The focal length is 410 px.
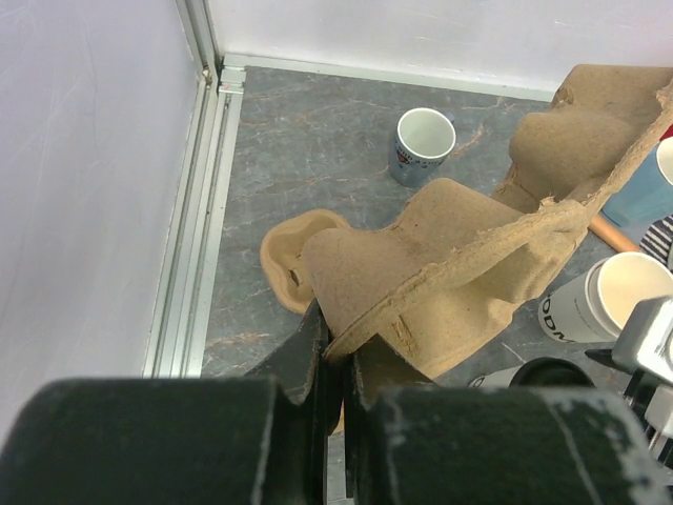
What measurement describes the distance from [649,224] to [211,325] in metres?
0.60

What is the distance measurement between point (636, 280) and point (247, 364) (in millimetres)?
408

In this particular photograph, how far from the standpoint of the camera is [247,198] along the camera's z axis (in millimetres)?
518

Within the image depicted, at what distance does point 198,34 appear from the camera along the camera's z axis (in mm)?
550

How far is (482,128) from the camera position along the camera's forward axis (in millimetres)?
593

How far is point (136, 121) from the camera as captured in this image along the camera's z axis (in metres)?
0.41

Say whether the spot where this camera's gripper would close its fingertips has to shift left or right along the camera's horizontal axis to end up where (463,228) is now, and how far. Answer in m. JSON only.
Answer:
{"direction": "right", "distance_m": 0.033}

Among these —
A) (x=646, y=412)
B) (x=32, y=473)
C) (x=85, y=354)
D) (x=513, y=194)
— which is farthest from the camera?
(x=85, y=354)

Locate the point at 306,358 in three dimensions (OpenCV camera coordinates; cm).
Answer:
(-0.8, 2.3, 9.0)

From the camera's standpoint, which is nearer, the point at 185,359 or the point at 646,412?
the point at 646,412

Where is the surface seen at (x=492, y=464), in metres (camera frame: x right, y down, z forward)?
(0.011, 0.015, 0.030)

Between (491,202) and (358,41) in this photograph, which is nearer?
(491,202)

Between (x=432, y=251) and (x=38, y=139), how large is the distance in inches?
11.43

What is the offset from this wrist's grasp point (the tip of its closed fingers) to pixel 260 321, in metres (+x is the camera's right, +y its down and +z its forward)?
(-0.092, 0.058, 0.322)

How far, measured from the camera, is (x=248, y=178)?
52.8 cm

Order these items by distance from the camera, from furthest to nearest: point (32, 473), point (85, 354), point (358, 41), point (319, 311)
point (358, 41) → point (85, 354) → point (319, 311) → point (32, 473)

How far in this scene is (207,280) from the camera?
48.2cm

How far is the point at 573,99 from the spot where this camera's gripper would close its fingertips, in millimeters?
117

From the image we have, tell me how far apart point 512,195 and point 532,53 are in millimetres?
531

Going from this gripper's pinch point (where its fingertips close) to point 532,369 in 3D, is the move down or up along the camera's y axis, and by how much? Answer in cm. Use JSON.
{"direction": "down", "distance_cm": 8.3}

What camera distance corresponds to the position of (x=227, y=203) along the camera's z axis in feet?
1.69

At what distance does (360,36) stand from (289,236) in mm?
313

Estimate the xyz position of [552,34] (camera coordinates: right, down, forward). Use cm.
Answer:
(28.4, -29.7, 55.2)

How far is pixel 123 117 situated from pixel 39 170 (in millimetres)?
134

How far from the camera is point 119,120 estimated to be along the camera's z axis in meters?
0.38

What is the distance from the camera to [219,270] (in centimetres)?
48.5

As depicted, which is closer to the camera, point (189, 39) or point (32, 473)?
point (32, 473)
